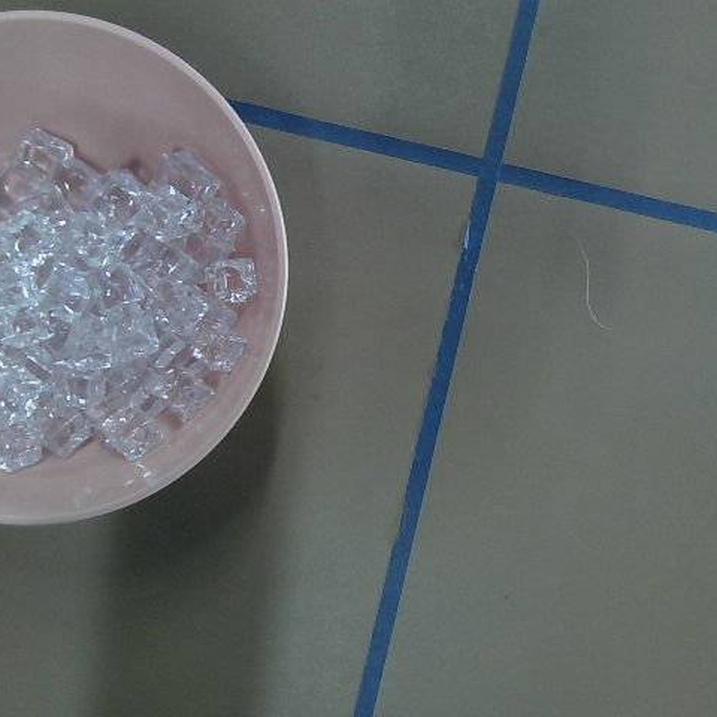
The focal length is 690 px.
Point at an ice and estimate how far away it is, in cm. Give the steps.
Pixel: (72, 314)
Edge pixels: (82, 160), (82, 445)
Apparent span = 445 - 160 = 285 px
True span ≈ 13.8 cm
Distance from the camera = focal length * true span / apparent span = 690 * 13.8 / 285 = 33.4 cm
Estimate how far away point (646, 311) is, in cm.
37.0
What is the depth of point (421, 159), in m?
0.367
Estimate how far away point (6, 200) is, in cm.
32.8
